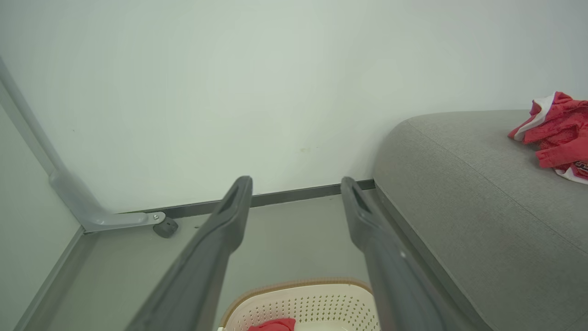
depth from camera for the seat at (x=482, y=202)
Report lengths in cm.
Measured from the camera, the seat at (x=482, y=202) is 42.6 centimetres away.

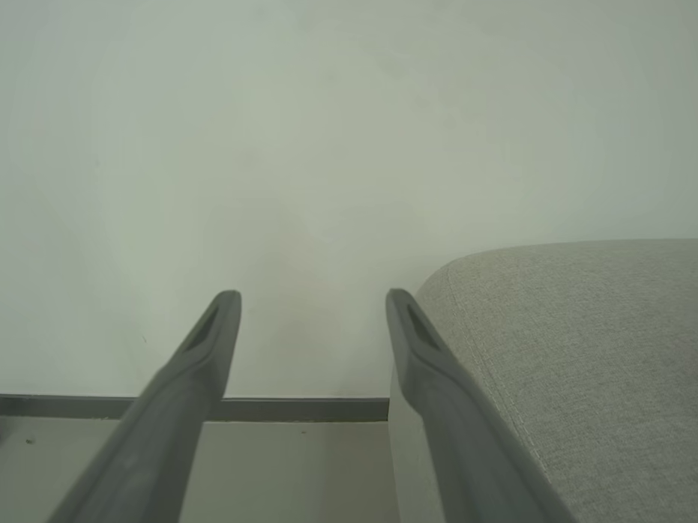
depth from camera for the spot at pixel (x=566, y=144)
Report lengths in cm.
Measured from the camera, the spot at pixel (x=566, y=144) is 38.9 centimetres away.

